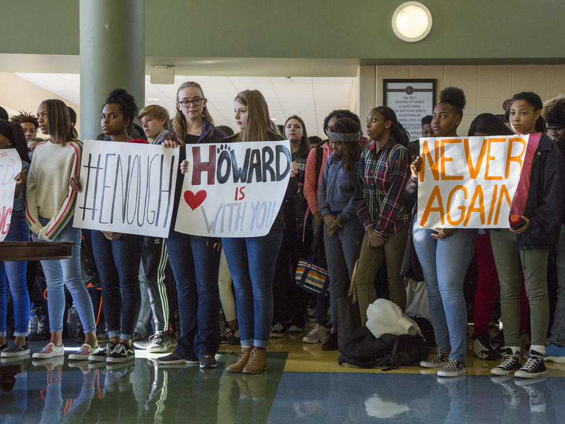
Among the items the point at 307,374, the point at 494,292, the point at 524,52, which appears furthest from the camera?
the point at 524,52

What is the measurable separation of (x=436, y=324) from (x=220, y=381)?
1.25 meters

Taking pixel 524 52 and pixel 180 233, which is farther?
pixel 524 52

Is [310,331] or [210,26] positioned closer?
[310,331]

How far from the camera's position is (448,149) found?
3436 millimetres

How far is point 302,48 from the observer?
6.75 metres

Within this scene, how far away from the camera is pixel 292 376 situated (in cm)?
331

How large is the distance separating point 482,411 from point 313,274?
1808mm

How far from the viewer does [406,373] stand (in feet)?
11.1

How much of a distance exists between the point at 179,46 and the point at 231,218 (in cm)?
393

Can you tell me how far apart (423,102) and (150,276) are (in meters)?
3.97

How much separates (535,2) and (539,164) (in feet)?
13.0

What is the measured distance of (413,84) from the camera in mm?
6877

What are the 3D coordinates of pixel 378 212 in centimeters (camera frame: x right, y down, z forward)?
(57, 1, 371)

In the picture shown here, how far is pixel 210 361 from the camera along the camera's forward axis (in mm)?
3445

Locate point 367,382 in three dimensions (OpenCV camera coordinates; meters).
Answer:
(0.43, 0.87, 3.20)

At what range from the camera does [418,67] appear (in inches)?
271

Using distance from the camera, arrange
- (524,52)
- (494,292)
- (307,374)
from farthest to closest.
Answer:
1. (524,52)
2. (494,292)
3. (307,374)

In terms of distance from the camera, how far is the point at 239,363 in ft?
11.1

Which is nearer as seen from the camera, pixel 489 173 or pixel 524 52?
pixel 489 173

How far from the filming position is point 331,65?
7.08 metres

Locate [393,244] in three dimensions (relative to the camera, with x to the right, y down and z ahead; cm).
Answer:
(65, 19, 369)

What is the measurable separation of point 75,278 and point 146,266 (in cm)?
55
